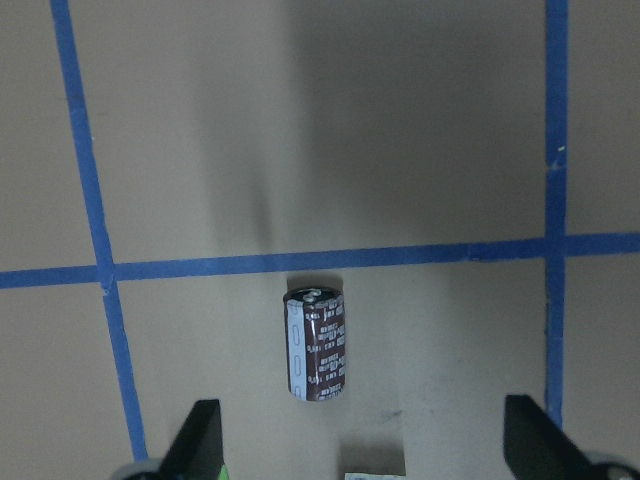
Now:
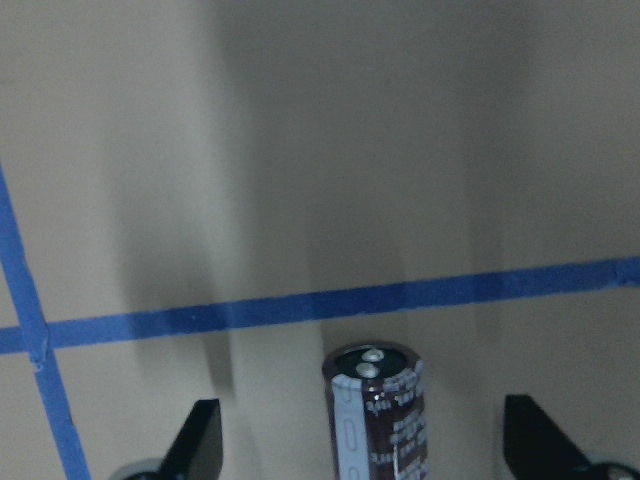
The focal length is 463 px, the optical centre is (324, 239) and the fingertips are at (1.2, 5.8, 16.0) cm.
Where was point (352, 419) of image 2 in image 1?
[297, 325]
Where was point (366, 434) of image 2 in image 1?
[304, 334]
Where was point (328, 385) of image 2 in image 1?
[285, 305]
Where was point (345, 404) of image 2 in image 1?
[294, 315]
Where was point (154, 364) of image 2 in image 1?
[180, 296]
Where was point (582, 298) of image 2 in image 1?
[446, 266]
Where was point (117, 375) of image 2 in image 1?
[156, 301]
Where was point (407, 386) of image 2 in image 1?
[330, 307]
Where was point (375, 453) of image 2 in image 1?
[309, 345]
